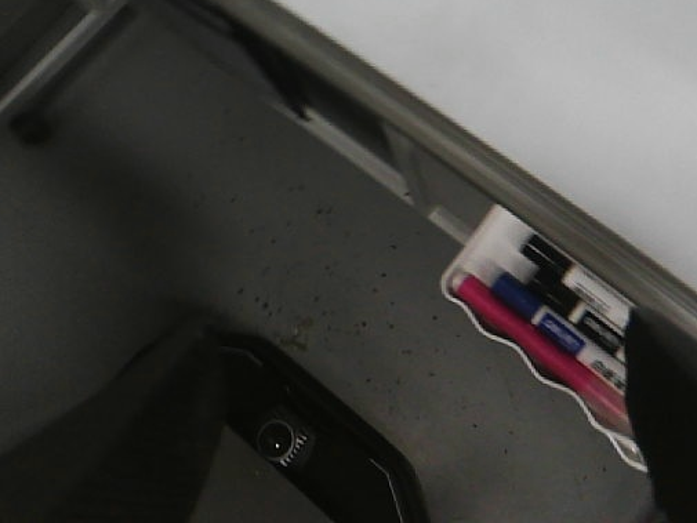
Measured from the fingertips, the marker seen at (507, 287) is 0.309 metres away.
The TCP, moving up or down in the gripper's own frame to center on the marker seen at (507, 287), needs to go 0.141 metres down.
